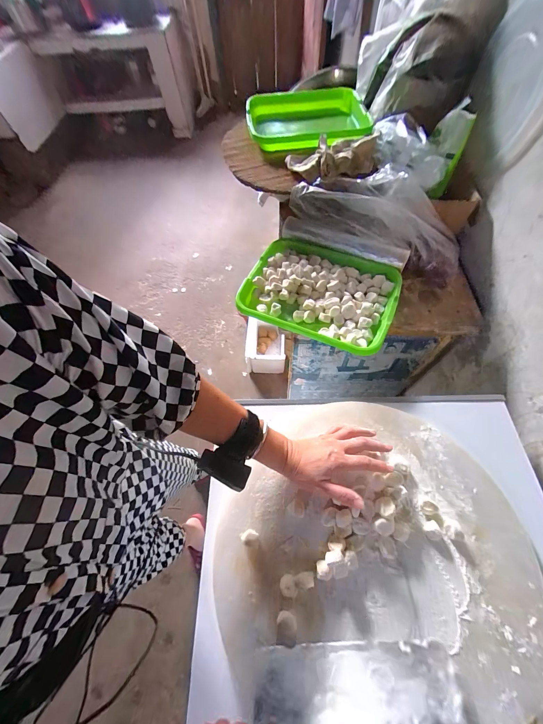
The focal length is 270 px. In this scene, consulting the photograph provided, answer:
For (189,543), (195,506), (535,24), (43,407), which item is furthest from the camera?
(195,506)

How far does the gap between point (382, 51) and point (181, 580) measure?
170.4 centimetres

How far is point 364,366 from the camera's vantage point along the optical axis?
797 mm

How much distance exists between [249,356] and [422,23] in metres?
1.08

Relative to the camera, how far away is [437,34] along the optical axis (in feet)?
1.84

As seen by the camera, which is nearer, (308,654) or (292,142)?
(308,654)

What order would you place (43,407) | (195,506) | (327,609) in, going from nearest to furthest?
1. (43,407)
2. (327,609)
3. (195,506)

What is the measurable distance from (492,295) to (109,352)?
2.520 ft

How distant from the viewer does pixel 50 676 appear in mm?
333

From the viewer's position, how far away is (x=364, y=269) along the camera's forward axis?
614mm

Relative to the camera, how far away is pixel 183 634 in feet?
3.29

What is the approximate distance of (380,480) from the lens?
1.363 ft

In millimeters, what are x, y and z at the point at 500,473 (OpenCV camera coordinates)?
(394, 192, 464)

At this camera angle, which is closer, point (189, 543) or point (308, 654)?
point (308, 654)

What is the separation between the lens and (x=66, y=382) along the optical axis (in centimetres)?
21.2

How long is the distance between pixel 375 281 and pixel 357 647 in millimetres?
597

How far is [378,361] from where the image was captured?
77.7 centimetres

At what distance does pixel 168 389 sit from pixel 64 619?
0.24 meters

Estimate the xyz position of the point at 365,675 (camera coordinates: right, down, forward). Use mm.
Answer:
(108, 361, 310)

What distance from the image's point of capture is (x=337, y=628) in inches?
13.57

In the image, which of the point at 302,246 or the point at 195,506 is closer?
the point at 302,246

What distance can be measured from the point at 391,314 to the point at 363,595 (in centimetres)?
46.2

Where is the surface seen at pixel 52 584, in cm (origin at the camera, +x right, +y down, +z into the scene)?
(-18.2, 18.5, 22.4)
